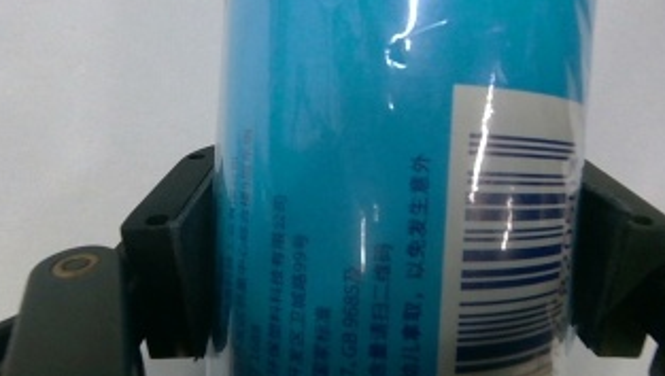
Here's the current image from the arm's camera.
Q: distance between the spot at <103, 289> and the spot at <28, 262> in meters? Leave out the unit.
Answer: 0.058
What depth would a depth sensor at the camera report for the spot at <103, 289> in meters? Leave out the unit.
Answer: 0.068
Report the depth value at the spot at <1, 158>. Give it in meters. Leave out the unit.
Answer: 0.110
